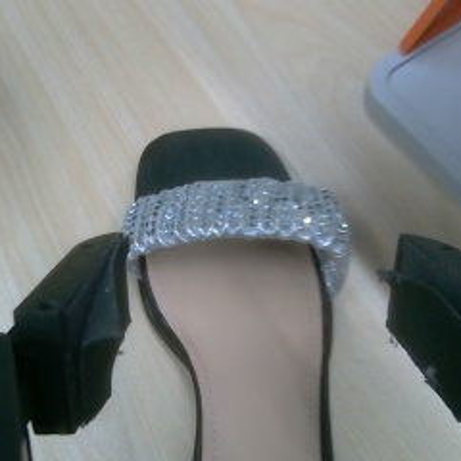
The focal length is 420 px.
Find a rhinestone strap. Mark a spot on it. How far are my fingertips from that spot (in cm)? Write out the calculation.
Where the fingertips would meet: pixel (253, 254), depth ≈ 11.2 cm
Rhinestone strap: pixel (250, 208), depth ≈ 15.8 cm
Forward = object depth - fingertip depth = 15.8 - 11.2 = 4.6 cm
Right of the fingertips ≈ 0.3 cm
Down from the fingertips ≈ -1.5 cm
Straight-line distance = sqrt(forward^2 + right^2 + down^2) = sqrt(4.6^2 + 0.3^2 + (-1.5)^2) = 4.8 cm
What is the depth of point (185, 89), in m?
0.242
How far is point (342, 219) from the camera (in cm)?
15.7
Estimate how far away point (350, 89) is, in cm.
22.9
